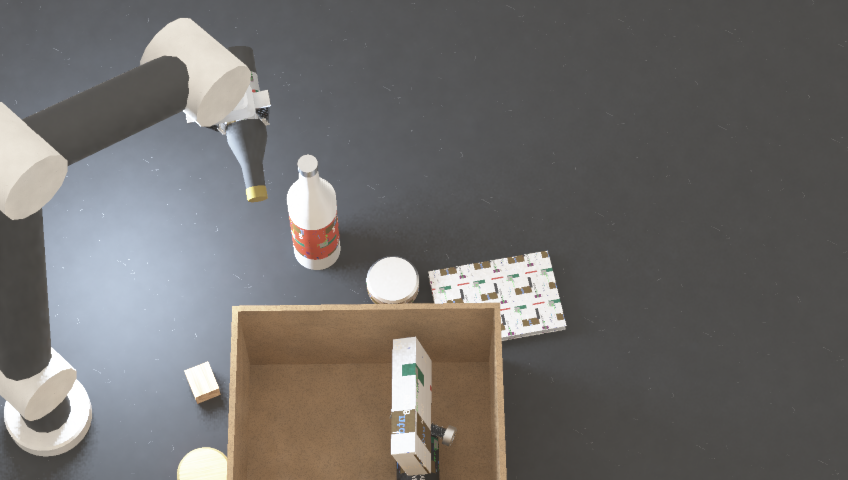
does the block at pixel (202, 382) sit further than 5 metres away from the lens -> no
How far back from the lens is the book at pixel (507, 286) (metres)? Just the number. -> 2.96
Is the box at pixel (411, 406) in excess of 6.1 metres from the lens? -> no
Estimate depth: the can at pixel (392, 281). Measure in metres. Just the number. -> 2.94
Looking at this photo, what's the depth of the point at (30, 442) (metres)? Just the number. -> 2.82
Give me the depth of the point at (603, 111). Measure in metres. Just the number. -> 3.11
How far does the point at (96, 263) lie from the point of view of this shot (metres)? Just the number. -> 2.99
